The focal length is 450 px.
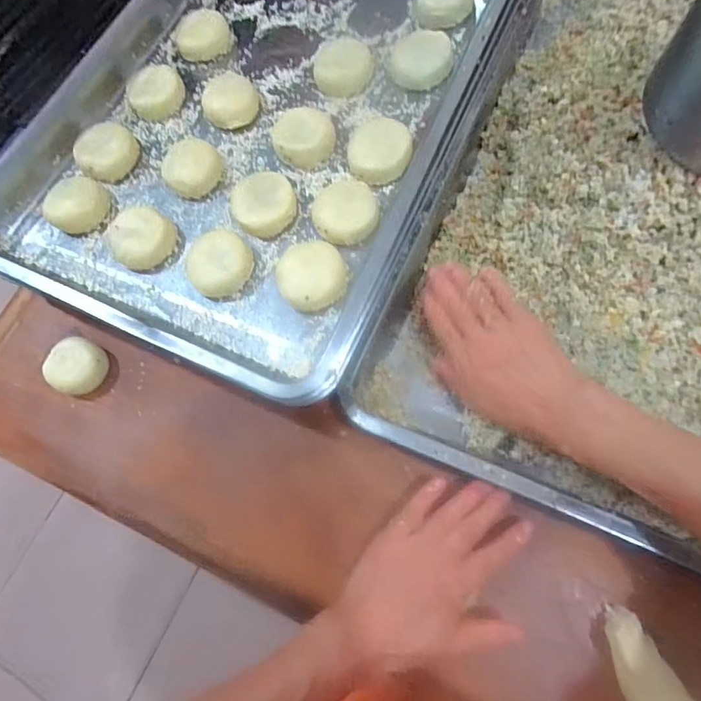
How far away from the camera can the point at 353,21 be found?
50.3 centimetres

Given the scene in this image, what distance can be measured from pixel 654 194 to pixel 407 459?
0.273 metres

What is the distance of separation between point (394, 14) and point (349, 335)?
1.257 feet

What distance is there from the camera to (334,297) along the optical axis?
1.240ft

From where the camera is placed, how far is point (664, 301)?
1.038 feet

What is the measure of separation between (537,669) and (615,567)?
9.3cm

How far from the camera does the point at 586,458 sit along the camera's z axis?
0.291 meters

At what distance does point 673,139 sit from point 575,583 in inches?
12.87

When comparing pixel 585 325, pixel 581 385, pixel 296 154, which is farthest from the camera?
pixel 296 154

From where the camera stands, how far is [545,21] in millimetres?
518

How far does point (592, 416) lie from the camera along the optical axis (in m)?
0.288

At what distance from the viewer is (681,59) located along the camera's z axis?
0.299m

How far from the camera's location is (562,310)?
35.3cm

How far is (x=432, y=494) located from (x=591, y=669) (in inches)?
6.28

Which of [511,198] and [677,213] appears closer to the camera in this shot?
[677,213]

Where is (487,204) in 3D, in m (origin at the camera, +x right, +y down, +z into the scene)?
(0.135, -0.144, 0.442)

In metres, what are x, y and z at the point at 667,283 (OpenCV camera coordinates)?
(0.227, -0.048, 0.318)

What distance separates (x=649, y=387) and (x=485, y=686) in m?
0.238

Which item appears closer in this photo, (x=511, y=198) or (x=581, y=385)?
(x=581, y=385)

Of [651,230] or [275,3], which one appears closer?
[651,230]

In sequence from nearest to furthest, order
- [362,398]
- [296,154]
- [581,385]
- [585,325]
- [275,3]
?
[581,385]
[585,325]
[362,398]
[296,154]
[275,3]

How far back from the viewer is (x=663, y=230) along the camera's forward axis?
32.0 centimetres

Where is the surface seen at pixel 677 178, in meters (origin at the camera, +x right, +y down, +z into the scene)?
(0.229, -0.120, 0.313)
